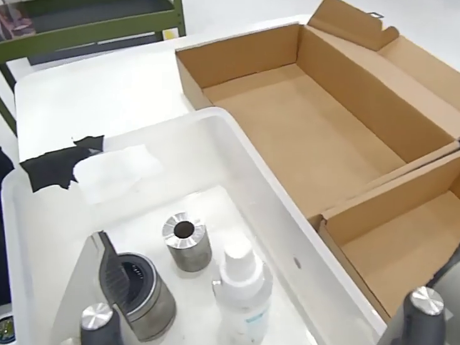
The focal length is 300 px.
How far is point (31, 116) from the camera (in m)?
0.421
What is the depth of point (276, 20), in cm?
61.6
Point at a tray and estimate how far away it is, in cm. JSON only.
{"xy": [14, 218], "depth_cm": 21.4}
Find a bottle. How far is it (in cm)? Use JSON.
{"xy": [242, 295], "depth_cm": 17.7}
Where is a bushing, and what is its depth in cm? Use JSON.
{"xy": [186, 242], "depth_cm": 25.6}
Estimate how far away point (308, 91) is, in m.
0.466
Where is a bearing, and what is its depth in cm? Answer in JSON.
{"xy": [152, 303], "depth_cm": 21.7}
